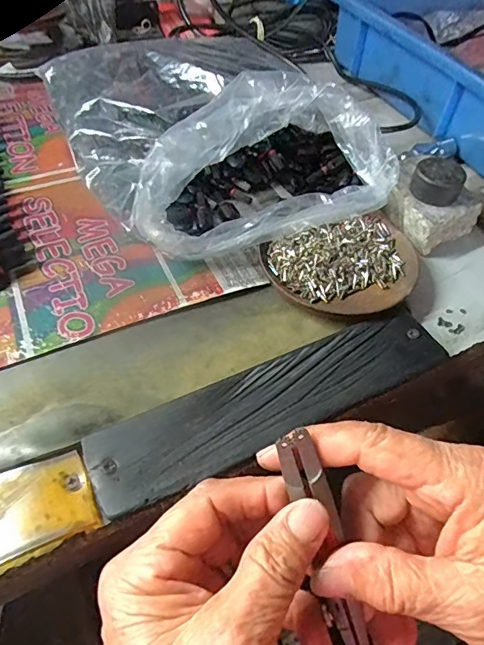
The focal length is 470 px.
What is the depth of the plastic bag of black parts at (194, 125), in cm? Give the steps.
Opposite edges: (71, 155), (395, 155)
Physical size ≈ 28.8 cm
Apparent size = 395 − 71 = 324 px
Distance from the camera = focal length × physical size ÷ apparent size = 470 × 28.8 ÷ 324 = 41.8 cm
